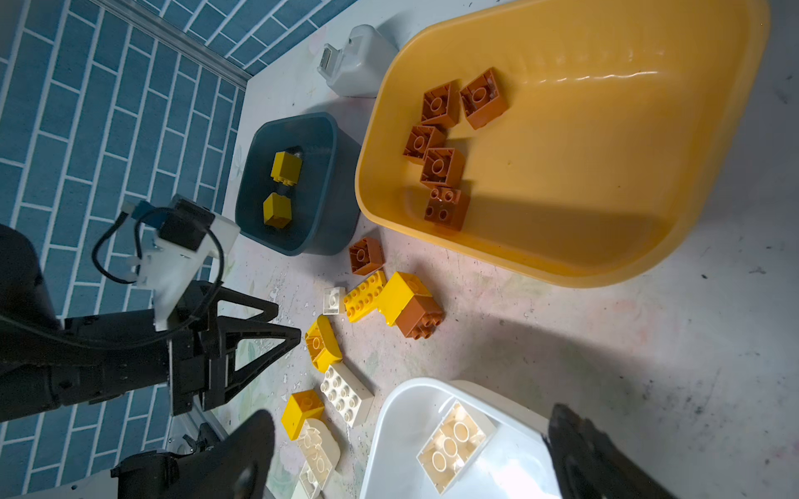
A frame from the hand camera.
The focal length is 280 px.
[request] Along the camera's axes, how far is it from the yellow brick at pixel (362, 298) to the yellow lego at pixel (320, 338) in each of left/right, up/down and forward/back?
[A] right 55 millimeters, up 49 millimeters and forward 22 millimeters
[B] left 55 millimeters, up 49 millimeters and forward 22 millimeters
[C] right 55 millimeters, down 49 millimeters and forward 22 millimeters
[D] left 55 millimeters, down 49 millimeters and forward 22 millimeters
[reply] [D] left 55 millimeters, down 49 millimeters and forward 22 millimeters
[request] Keeping the yellow lego at pixel (320, 338) where it is, which way must the brown lego at pixel (481, 96) be moved to reach it, right or left?
[A] right
[B] left
[reply] [B] left
[request] The white plastic tub at pixel (512, 472) must be brought in line with the gripper. Does it move left or right in the image?
[A] left
[B] right
[reply] [A] left
[request] camera-relative depth of the yellow lego at pixel (320, 338) versus the white plastic tub at pixel (512, 472): farther or closer?
[A] farther
[B] closer
[reply] [A] farther
[request] what vertical direction in the picture gets the gripper away from the brown lego at pixel (481, 96), down or up?
[A] up
[B] down
[reply] [B] down
[request] Up or down in the image: which way must the white plastic tub at pixel (512, 472) move to reach the yellow lego at pixel (320, 338)?
[A] up
[B] down
[reply] [A] up
